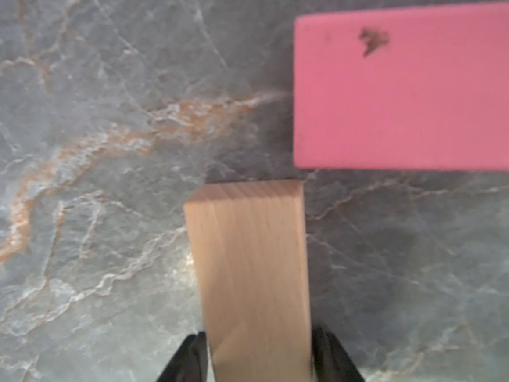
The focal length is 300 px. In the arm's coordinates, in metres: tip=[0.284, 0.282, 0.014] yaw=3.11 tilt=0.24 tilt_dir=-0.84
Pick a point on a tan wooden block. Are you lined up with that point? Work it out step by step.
Tan wooden block: pixel (250, 349)
Going straight down, the gripper lands at: (257, 355)
Offset right in the image ~ 0.000 m
Offset up in the image ~ 0.012 m
Image right, in the arm's axes = (cos(yaw), sin(yaw)) = (cos(3.11), sin(3.11)) = (-1.000, 0.032)
Image up, in the arm's axes = (-sin(yaw), cos(yaw)) = (-0.032, -1.000)
Move = offset right * image right + offset up * image up = 0.000 * (-1.000, 0.032) + 0.012 * (-0.032, -1.000) = (0.000, -0.012) m
Target = tip + move = (0.284, 0.282) + (0.000, -0.012) = (0.284, 0.270) m
Length of the move = sqrt(0.000**2 + (-0.012)**2) = 0.012 m
Lined up (within 0.02 m)? 0.012 < 0.02, so yes
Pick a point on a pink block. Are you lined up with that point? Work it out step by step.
Pink block: pixel (507, 84)
Going straight down, the gripper lands at: (257, 355)
Offset right in the image ~ 0.049 m
Offset up in the image ~ 0.078 m
Image right, in the arm's axes = (cos(yaw), sin(yaw)) = (cos(3.11), sin(3.11)) = (-1.000, 0.032)
Image up, in the arm's axes = (-sin(yaw), cos(yaw)) = (-0.032, -1.000)
Move = offset right * image right + offset up * image up = 0.049 * (-1.000, 0.032) + 0.078 * (-0.032, -1.000) = (-0.051, -0.076) m
Target = tip + move = (0.284, 0.282) + (-0.051, -0.076) = (0.233, 0.206) m
Length of the move = sqrt((-0.051)**2 + (-0.076)**2) = 0.092 m
Lined up (within 0.02 m)? 0.092 >= 0.02, so no
